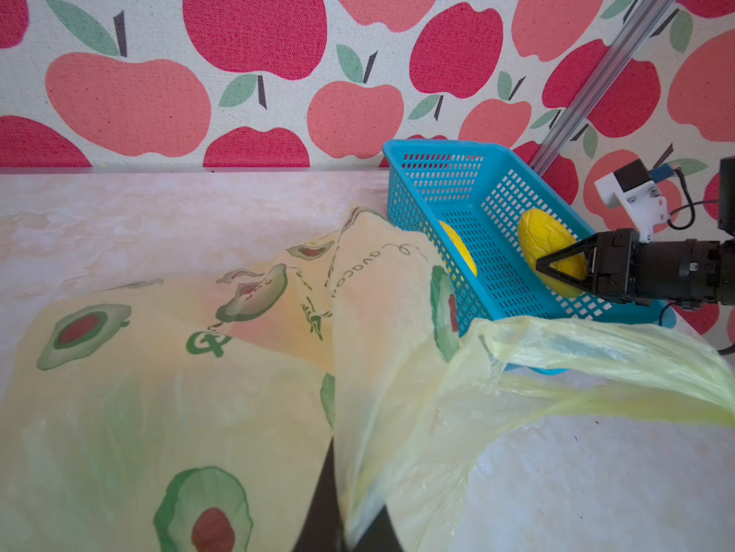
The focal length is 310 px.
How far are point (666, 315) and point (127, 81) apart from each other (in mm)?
709

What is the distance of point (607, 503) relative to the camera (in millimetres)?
336

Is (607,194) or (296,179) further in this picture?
(296,179)

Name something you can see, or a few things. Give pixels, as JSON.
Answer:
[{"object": "handle", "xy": [629, 364]}]

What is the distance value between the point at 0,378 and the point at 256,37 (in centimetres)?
44.5

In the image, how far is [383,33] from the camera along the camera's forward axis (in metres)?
0.47

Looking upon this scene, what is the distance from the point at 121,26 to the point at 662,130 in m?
0.89

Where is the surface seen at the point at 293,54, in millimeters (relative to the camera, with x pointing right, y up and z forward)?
(-108, 300, 436)

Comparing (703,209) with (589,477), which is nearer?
(589,477)

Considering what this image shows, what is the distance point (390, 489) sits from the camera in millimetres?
74

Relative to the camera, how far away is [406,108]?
576mm

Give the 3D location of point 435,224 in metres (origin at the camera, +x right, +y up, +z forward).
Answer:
(0.077, 0.056, 0.362)

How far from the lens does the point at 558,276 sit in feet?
1.26

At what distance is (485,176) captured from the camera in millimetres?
566

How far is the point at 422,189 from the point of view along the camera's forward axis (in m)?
0.53

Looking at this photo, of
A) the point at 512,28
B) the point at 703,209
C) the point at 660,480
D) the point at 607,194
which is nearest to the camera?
the point at 607,194

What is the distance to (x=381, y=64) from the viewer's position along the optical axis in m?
0.50

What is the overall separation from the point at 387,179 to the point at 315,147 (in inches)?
5.62
